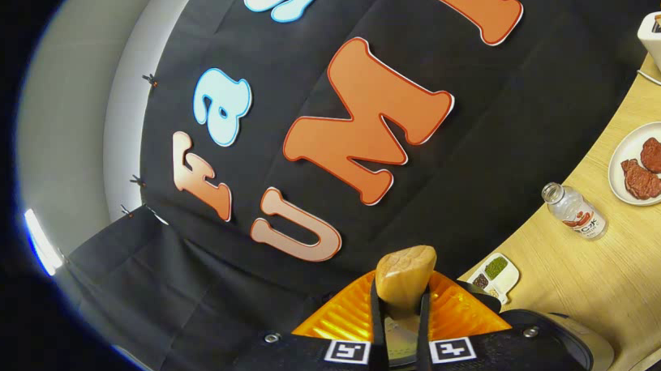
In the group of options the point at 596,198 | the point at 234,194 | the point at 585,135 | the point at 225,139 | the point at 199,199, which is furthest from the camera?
the point at 199,199

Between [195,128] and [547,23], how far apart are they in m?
1.03

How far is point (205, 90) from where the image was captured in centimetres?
67.5

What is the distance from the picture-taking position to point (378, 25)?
1.506 ft

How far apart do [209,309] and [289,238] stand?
0.48m

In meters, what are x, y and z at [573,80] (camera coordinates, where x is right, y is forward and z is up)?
(0.550, 0.358, 0.266)

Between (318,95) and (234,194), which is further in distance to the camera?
(234,194)

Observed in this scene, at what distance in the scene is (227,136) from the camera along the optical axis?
716 mm

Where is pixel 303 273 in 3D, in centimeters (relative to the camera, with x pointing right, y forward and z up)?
(-11.7, 94.8, -37.8)

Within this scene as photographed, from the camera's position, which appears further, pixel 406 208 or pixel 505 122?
pixel 406 208

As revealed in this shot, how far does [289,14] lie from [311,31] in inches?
3.41

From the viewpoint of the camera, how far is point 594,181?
0.36 m

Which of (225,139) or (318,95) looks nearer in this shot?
(318,95)

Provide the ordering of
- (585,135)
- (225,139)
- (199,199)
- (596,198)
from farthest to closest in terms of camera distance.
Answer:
(199,199)
(225,139)
(585,135)
(596,198)

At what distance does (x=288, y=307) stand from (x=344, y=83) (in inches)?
35.78

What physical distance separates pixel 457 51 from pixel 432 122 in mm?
191

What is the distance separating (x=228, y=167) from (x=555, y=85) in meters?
0.93

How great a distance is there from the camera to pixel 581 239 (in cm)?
33.4

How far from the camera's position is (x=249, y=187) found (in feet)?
2.55

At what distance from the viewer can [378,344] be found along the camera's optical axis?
3.05 inches

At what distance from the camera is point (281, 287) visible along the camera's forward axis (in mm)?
995

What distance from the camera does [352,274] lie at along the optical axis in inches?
34.43

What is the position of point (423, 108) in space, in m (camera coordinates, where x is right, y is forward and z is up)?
(0.198, 0.515, 0.189)
